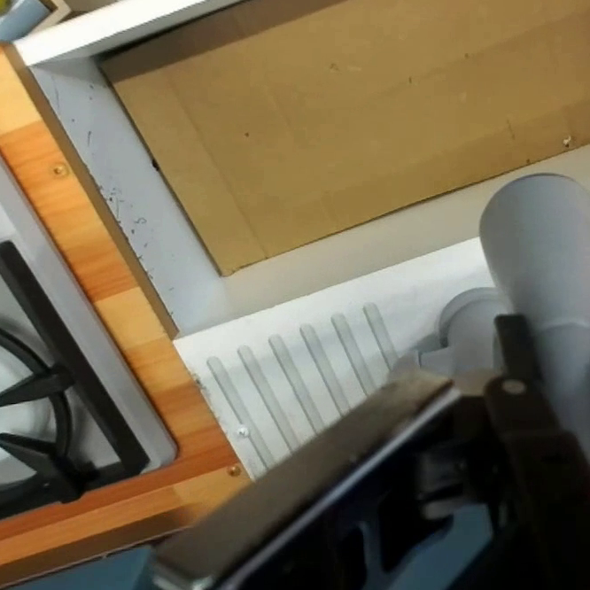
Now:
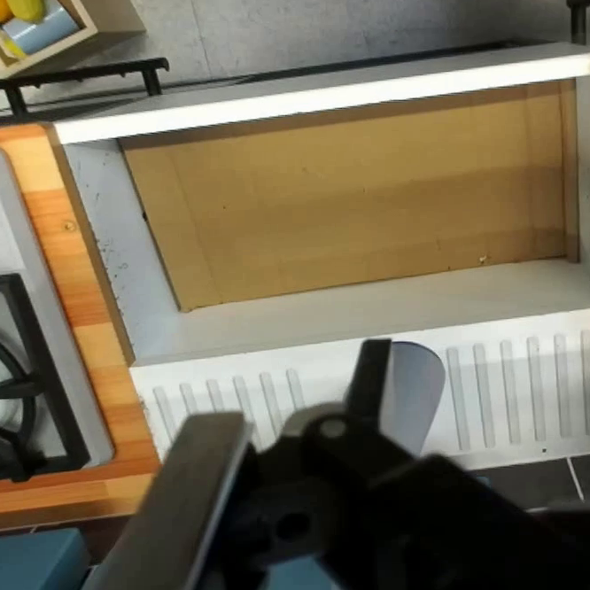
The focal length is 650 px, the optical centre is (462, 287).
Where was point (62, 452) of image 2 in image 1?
[114, 458]
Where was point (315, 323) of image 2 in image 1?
[385, 249]
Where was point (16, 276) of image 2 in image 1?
[8, 245]
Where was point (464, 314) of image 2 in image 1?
hidden
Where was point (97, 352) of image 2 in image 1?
[130, 327]
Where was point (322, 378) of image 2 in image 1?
[408, 308]
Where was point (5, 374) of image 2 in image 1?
[23, 371]
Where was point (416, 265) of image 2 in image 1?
[488, 164]
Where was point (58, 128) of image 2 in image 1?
[19, 45]
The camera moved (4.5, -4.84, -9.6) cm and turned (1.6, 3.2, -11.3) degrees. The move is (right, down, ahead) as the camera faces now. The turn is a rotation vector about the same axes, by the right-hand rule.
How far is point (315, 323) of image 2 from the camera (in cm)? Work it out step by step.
Match in image 1: (385, 249)
Lens distortion: small
Corrected for the turn = (385, 249) rotated by (-1.6, -3.2, 11.3) degrees = (356, 249)
Disparity in y = 249 - 323 = -74 px
Pixels from centre = 249 - 287 = -38 px
Depth = (focal length * move down - pixels from centre * move ahead) / disparity = (650 * (-4.84) - (-38) * (-9.6)) / (-74) = (-3146 - 364.8) / (-74) = -3510.8 / (-74) = 47.4 cm
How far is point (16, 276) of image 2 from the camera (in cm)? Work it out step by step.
Match in image 1: (8, 245)
Lens distortion: small
Corrected for the turn = (8, 245) rotated by (-1.6, -3.2, 11.3) degrees = (-30, 167)
Disparity in y = 167 - 276 = -109 px
Pixels from centre = 167 - 287 = -120 px
Depth = (focal length * move down - pixels from centre * move ahead) / disparity = (650 * (-4.84) - (-120) * (-9.6)) / (-109) = (-3146 - 1152) / (-109) = -4298 / (-109) = 39.4 cm
